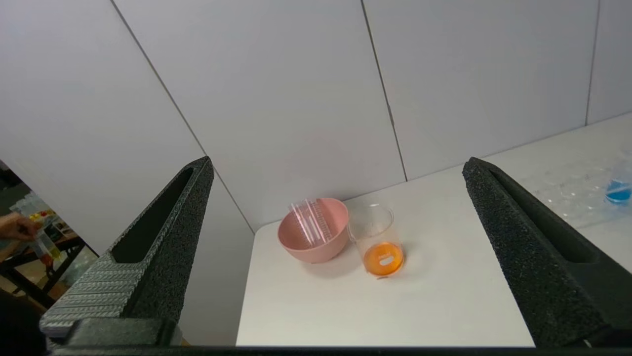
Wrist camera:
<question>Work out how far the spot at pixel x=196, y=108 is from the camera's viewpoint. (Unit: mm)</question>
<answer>637 mm.</answer>
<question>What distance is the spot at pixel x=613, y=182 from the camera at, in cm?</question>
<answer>47.5 cm.</answer>
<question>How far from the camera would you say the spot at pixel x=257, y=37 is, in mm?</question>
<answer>568 mm.</answer>
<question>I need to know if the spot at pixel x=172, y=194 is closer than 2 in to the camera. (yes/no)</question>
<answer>No.</answer>
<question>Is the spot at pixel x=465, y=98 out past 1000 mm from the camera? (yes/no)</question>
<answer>No.</answer>
